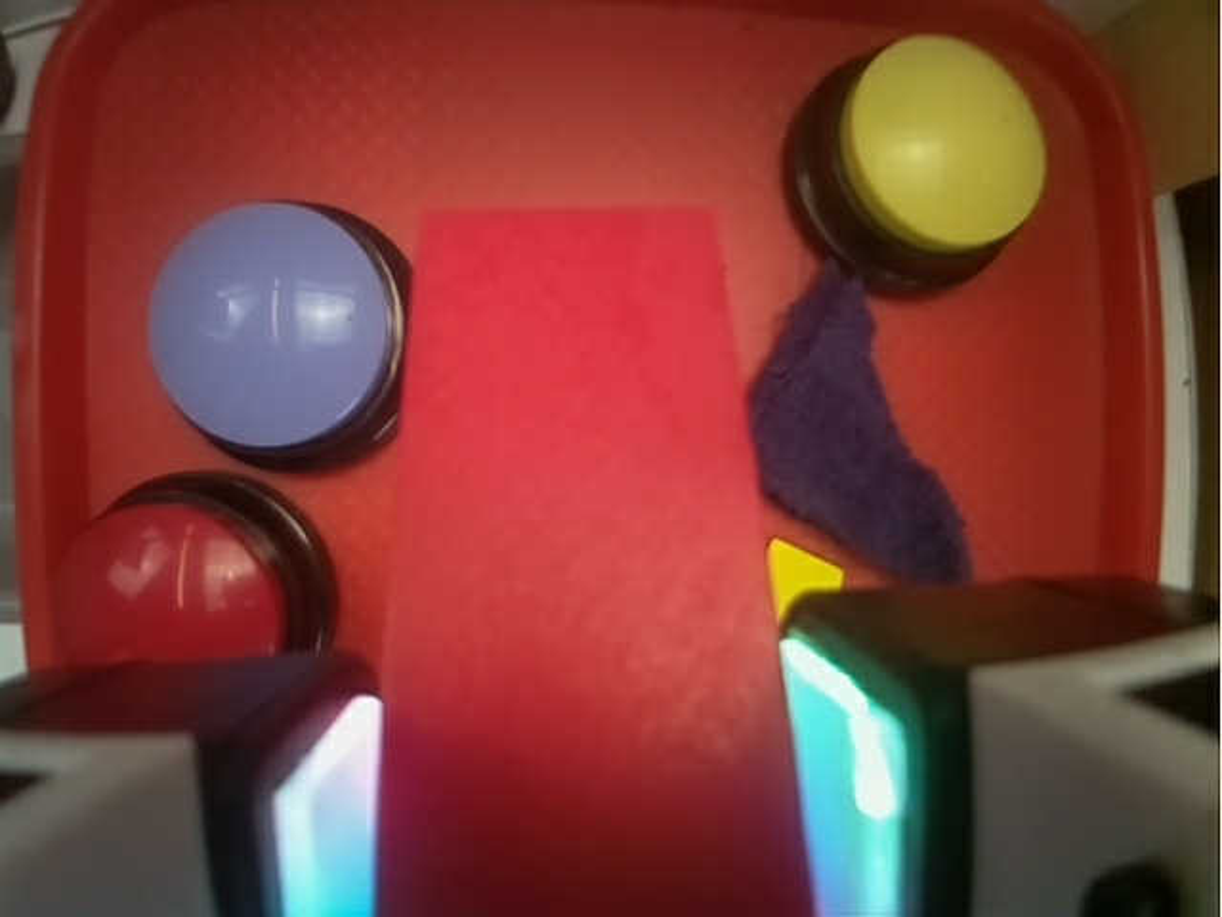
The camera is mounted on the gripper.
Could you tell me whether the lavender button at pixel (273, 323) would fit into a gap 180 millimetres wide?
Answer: Yes
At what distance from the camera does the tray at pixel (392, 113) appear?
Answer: 20.9 centimetres
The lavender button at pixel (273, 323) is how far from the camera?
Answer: 17.6 centimetres
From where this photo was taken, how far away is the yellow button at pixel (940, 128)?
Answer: 18.4 centimetres
